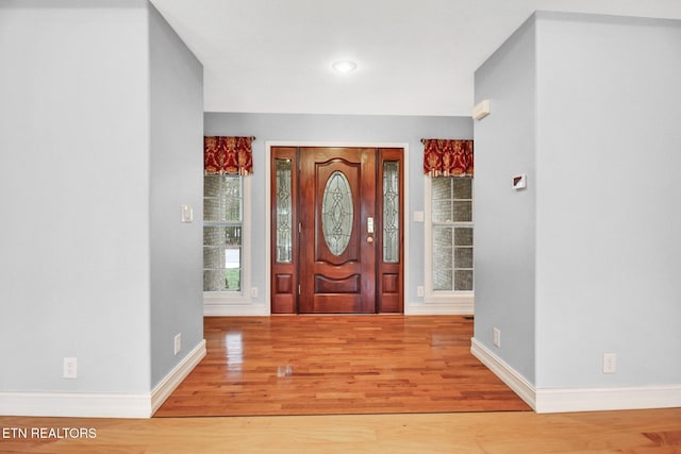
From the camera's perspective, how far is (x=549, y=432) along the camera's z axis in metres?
2.01

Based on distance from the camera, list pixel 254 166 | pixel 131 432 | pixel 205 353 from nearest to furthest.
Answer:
pixel 131 432
pixel 205 353
pixel 254 166

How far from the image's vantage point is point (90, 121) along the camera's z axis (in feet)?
6.95

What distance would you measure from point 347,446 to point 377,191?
10.2 ft

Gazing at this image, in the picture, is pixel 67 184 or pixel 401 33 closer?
pixel 67 184

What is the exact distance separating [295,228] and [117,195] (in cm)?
248

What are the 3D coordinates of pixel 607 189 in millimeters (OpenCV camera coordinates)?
(1633, -228, 2236)

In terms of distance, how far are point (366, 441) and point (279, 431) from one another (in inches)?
19.0

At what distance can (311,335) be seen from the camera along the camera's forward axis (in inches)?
146

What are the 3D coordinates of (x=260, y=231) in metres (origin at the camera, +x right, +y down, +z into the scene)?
(-0.98, 0.05, 4.45)

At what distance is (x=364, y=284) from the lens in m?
4.54

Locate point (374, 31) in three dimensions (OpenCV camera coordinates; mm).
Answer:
(229, -1335, 2490)

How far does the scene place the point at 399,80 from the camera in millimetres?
3338

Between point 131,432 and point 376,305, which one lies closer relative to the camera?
point 131,432

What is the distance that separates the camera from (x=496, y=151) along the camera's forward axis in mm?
2725

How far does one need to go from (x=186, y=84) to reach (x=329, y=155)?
2044 millimetres

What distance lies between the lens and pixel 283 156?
14.7 feet

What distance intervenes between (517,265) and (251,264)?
3.01m

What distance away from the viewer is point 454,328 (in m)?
3.97

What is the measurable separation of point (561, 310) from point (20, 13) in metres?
3.65

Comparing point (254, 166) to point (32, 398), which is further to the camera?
point (254, 166)

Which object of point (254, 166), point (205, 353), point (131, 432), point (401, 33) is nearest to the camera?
point (131, 432)

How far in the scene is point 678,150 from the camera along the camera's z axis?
2.28m
